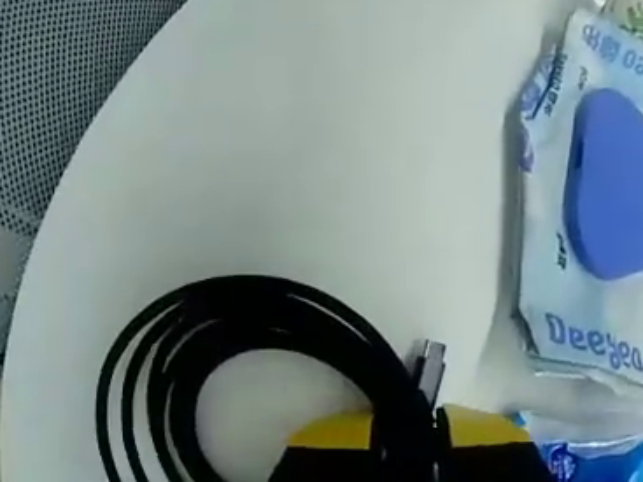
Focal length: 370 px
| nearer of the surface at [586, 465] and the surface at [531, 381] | the surface at [586, 465] |
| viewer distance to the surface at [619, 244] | 128 mm |
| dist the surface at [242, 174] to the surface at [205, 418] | 95 mm |
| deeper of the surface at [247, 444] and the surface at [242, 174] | the surface at [242, 174] |
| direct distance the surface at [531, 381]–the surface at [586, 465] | 44 mm |
